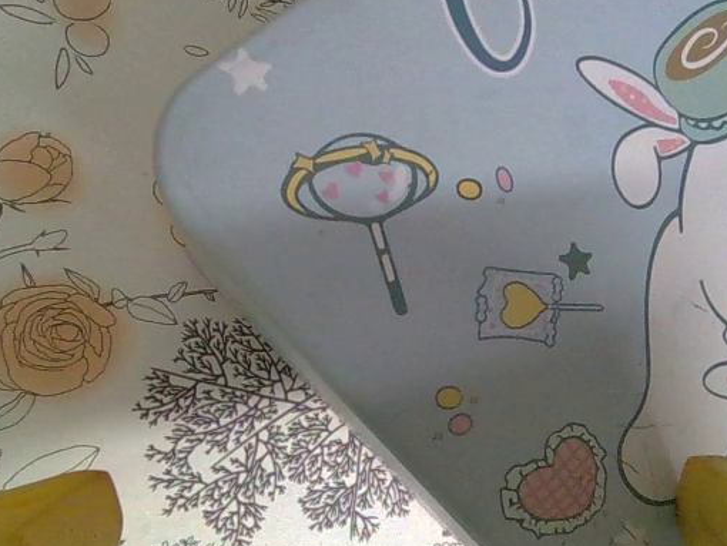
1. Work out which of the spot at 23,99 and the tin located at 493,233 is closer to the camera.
tin located at 493,233
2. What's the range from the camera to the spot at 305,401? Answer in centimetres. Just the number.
14.7
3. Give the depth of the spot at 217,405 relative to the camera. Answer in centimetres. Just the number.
14.1
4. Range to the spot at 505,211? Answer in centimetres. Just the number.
8.3
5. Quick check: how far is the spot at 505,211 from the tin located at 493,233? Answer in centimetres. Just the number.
0.4
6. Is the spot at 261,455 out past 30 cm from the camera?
Nope.
